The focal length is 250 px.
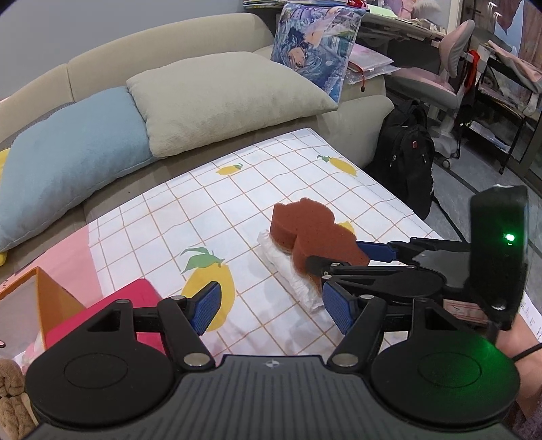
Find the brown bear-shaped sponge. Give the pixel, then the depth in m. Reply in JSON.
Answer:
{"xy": [312, 234], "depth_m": 0.265}

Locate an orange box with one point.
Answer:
(44, 294)

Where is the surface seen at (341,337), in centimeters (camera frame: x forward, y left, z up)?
(25.5, -7.7, -12.4)

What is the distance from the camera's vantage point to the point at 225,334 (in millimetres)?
258

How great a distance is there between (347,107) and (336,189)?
43.3 cm

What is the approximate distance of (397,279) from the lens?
0.148 meters

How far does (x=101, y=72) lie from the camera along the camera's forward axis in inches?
27.63

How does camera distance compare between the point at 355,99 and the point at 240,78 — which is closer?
the point at 240,78

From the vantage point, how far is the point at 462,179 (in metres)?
1.085

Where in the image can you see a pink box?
(136, 305)

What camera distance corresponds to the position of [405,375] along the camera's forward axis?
4.8 centimetres

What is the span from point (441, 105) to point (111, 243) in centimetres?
153.3

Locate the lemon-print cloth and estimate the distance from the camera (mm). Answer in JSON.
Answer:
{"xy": [210, 217], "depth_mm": 372}

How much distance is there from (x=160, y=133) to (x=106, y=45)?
815mm

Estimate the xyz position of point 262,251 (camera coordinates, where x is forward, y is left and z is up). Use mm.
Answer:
(333, 14, -34)

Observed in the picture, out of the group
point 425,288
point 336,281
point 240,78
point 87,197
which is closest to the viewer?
point 425,288

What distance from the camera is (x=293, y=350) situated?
0.247 meters

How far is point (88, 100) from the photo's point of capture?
0.469 metres

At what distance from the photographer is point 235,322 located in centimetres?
26.8

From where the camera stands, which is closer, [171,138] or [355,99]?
[171,138]

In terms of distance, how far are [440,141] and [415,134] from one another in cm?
64.4
